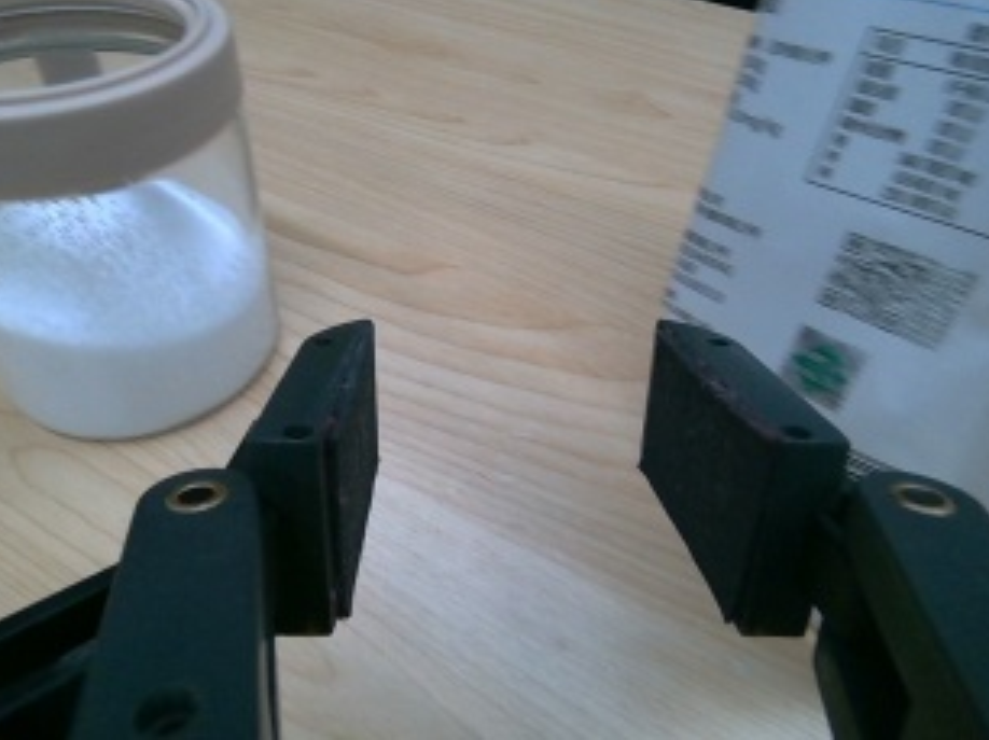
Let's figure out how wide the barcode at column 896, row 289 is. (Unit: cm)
1.4cm
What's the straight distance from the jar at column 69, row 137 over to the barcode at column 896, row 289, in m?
0.150m
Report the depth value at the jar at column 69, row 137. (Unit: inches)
5.0in
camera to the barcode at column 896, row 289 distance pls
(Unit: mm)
123mm
